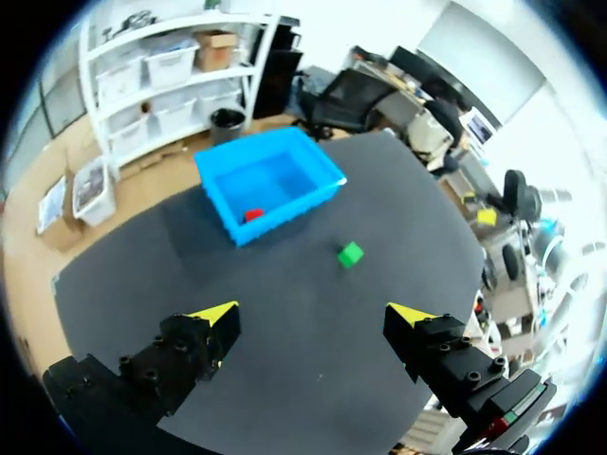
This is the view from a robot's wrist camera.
How far from the open blue plastic box @ (293, 208) is pixel (357, 89) (cm)?
Estimated: 112.7 cm.
need distance pixel (300, 208) to pixel (166, 282)
Use cm.
Somewhere around 25.6 cm.
Of the open blue plastic box @ (293, 208) and pixel (402, 139), which has the smaller depth?
That would be the open blue plastic box @ (293, 208).
